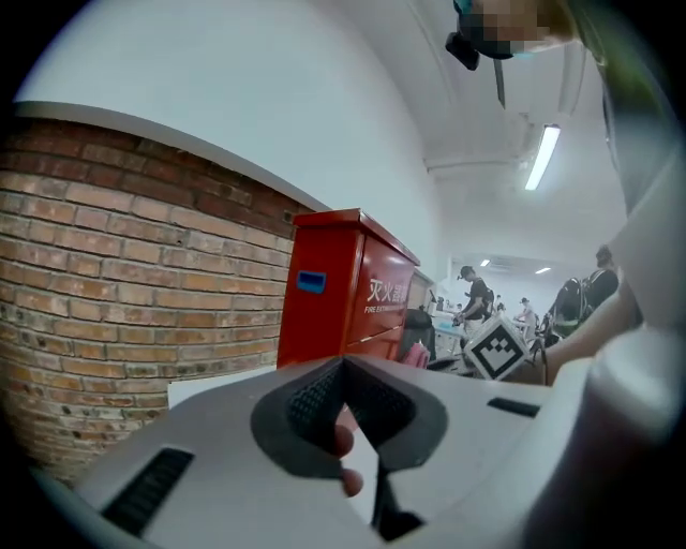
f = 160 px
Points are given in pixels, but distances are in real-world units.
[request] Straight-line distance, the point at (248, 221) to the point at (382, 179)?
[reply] About 0.814 metres.
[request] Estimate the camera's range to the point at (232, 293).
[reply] About 0.479 metres.
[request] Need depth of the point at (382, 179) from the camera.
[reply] About 0.906 metres.
